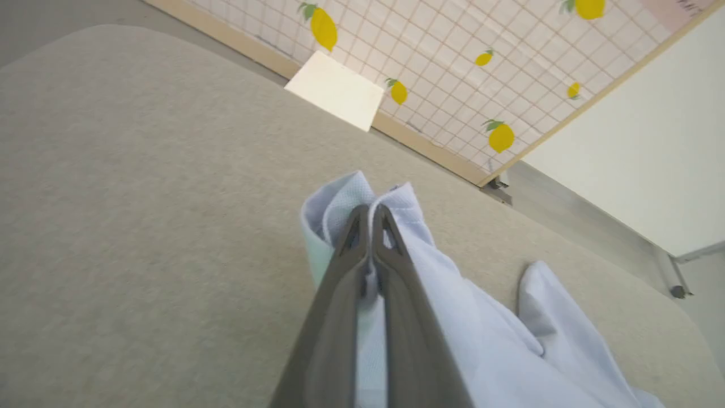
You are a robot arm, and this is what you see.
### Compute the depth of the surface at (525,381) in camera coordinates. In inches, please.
~8in

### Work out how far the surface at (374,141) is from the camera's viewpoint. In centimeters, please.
~34cm

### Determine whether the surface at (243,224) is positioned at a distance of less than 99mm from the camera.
No

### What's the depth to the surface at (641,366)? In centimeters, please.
~33cm

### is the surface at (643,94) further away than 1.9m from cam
No

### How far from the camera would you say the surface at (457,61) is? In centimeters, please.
~70cm

